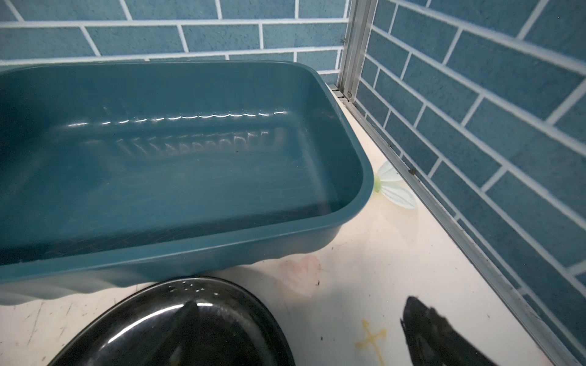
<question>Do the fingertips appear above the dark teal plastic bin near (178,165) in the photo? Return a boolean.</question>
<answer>false</answer>
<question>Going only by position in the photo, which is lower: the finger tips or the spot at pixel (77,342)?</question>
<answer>the spot at pixel (77,342)</answer>
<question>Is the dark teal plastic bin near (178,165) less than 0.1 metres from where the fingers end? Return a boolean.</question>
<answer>false</answer>
